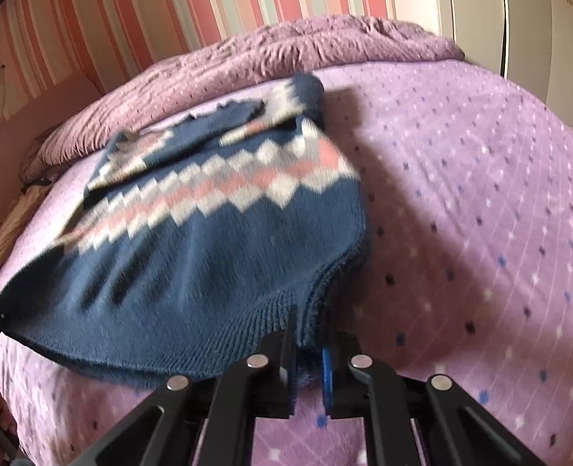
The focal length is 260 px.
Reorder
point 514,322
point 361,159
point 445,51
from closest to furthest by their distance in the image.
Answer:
point 514,322 → point 361,159 → point 445,51

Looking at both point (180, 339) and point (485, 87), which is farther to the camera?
point (485, 87)

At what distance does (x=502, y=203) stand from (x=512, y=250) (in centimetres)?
6.7

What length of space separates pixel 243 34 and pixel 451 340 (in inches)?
43.69

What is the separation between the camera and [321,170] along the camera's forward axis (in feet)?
0.900

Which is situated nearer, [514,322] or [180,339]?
[514,322]

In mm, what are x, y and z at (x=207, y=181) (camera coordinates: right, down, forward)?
(-108, -71, 340)

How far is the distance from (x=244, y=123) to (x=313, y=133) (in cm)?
16.2

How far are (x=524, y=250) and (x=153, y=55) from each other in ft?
6.895

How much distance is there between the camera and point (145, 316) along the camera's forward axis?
20.4cm

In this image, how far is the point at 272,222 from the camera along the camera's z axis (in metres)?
0.245

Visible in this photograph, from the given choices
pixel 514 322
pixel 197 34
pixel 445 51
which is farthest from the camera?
pixel 197 34

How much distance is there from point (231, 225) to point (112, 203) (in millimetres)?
321

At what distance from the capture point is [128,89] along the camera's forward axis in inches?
30.56

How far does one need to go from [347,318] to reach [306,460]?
0.327ft

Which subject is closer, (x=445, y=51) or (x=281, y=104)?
(x=281, y=104)

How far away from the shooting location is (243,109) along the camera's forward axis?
453mm

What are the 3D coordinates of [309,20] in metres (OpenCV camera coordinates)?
(0.068, -0.834, 0.764)

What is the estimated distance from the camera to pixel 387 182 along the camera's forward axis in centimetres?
26.2

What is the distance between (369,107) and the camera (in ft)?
1.324

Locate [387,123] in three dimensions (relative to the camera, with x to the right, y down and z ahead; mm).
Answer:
(150, -167, 350)

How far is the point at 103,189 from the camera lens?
439 millimetres

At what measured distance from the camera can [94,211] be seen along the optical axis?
40.4 centimetres
